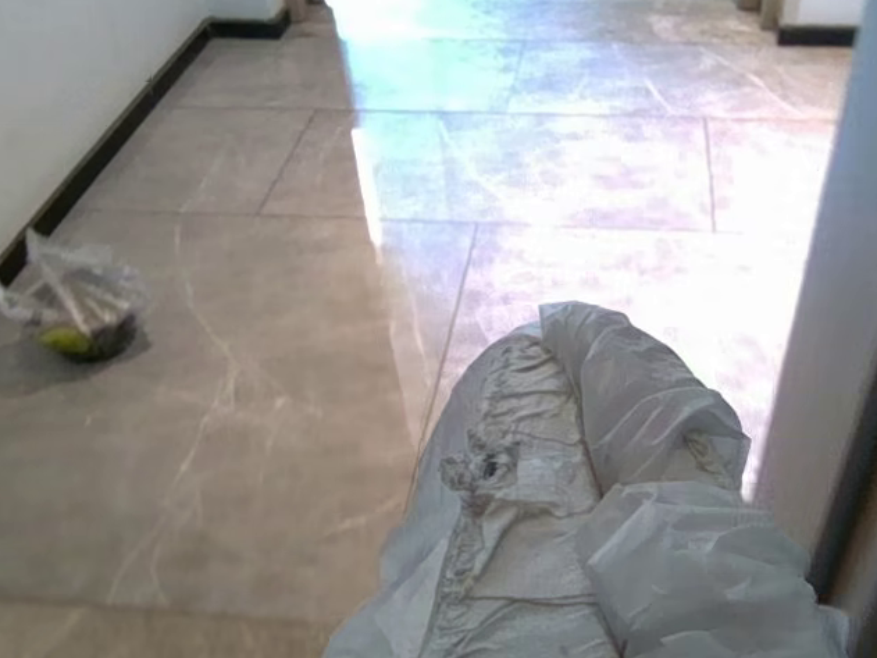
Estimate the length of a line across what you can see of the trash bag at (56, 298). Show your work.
True size ~ 15.6 cm
Edges: (37, 340), (81, 247)
Apparent size = sqrt((81 - 37)**2 + (340 - 247)**2) = 103 px
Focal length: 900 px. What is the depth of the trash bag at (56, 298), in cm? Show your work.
Distance from the camera = focal length * true size / apparent size = 900 * 15.6 / 103 = 136.3 cm
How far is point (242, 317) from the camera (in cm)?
143.4
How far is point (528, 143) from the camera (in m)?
1.788
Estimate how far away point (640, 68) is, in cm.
201.9
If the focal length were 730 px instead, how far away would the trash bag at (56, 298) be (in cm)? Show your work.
Distance from the camera = focal length * true size / apparent size = 730 * 15.6 / 103 = 110.6 cm
